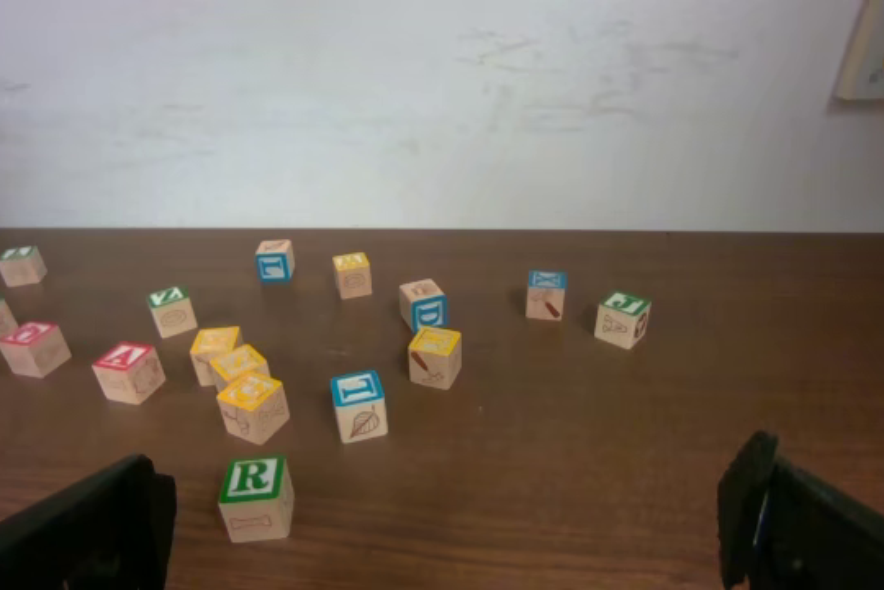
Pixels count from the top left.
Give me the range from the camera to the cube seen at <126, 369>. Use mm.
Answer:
Approximately 367 mm
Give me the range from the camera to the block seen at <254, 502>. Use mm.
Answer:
Approximately 266 mm
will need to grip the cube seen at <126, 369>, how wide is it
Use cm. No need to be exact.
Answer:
Approximately 4 cm
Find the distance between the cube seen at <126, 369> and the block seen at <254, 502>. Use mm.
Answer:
Approximately 165 mm
